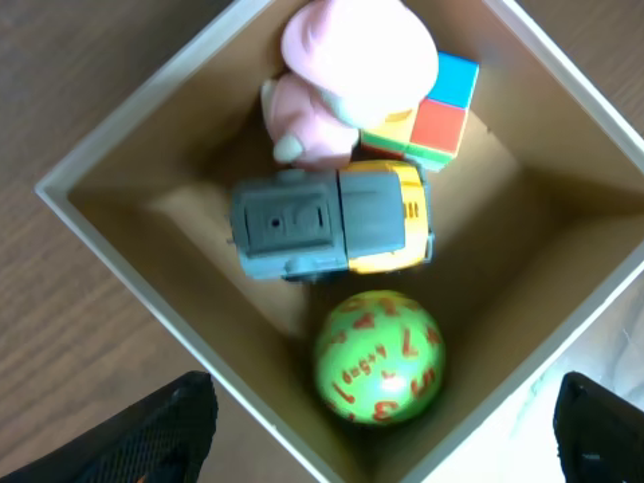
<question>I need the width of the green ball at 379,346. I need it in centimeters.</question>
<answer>6.3 centimeters</answer>
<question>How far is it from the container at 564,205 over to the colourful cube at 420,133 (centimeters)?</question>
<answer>11.1 centimeters</answer>
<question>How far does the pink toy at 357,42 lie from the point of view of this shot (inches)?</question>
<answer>6.8 inches</answer>
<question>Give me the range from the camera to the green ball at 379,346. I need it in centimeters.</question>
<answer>20.1 centimeters</answer>
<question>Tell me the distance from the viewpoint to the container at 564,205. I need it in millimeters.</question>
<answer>268 millimeters</answer>
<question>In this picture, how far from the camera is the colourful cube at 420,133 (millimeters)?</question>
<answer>217 millimeters</answer>
